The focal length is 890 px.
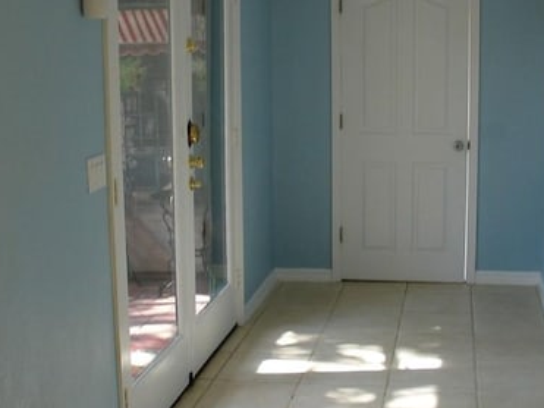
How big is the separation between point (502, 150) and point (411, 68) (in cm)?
76

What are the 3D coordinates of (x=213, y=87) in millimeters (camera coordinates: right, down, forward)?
(-293, -585, 4477)

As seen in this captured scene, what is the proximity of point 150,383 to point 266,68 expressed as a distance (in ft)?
8.31

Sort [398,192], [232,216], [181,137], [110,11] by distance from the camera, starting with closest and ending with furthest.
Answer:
[110,11], [181,137], [232,216], [398,192]

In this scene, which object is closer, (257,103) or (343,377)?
(343,377)

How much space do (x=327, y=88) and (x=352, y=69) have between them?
20 centimetres

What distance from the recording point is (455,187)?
5.64 meters

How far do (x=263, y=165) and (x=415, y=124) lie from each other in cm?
100

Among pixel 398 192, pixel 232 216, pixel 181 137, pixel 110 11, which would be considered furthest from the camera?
pixel 398 192

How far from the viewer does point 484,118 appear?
5509 millimetres

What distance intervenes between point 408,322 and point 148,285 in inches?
73.5

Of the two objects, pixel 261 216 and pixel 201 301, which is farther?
pixel 261 216

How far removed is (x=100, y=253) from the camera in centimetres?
299

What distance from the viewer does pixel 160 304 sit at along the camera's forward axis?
12.4 ft

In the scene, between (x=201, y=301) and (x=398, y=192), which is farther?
(x=398, y=192)

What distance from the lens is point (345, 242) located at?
5842 mm

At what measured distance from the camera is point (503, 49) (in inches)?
213

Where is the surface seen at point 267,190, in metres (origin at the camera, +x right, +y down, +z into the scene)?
(-0.03, -0.09, 5.68)

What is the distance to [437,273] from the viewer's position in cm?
576

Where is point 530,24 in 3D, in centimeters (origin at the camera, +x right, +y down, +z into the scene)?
(157, -109, 538)

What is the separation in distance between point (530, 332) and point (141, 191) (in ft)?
7.74

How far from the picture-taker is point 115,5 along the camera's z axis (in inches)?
122

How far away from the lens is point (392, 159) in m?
5.68
